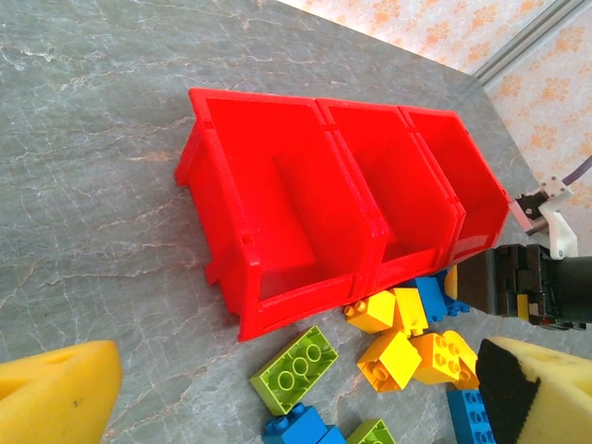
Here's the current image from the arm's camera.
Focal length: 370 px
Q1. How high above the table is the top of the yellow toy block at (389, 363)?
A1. 32 millimetres

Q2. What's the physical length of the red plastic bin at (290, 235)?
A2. 183 millimetres

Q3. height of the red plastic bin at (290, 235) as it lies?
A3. 79 millimetres

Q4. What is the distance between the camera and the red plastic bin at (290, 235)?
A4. 345 millimetres

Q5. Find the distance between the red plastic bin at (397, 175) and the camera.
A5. 404 millimetres

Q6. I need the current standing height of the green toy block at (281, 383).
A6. 23 millimetres

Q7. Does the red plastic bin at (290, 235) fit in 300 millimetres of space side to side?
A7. yep

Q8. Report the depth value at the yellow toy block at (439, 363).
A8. 312 millimetres

